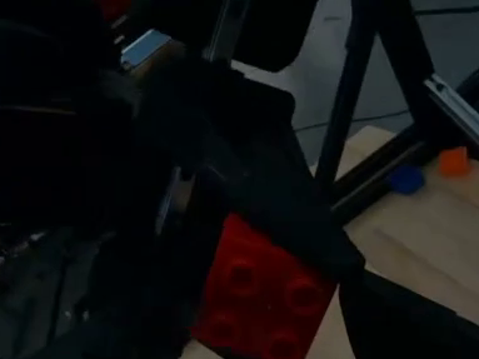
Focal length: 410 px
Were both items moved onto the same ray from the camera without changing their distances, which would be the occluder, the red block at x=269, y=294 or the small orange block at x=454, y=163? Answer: The red block
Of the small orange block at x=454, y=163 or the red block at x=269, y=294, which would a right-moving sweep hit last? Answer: The small orange block
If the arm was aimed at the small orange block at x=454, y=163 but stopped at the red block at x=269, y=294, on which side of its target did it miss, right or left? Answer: Left
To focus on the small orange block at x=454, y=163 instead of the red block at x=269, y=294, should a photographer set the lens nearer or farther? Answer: Farther
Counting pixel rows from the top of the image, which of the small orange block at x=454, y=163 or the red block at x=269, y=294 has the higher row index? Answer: The red block
